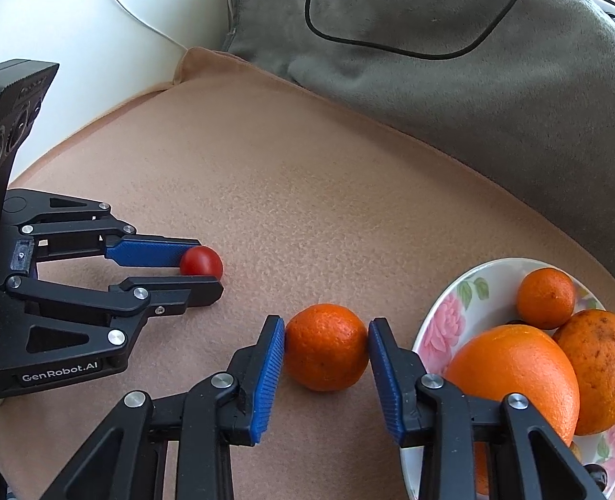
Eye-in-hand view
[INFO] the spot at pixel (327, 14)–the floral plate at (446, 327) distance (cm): 27.0
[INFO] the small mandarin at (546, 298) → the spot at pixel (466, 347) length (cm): 5.7
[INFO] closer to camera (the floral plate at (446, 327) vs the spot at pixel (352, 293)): floral plate at (446, 327)
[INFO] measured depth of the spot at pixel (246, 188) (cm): 21.2
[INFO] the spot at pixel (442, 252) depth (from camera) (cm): 17.9
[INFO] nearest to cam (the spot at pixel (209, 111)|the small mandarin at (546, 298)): small mandarin at (546, 298)
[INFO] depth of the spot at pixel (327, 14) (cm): 20.7
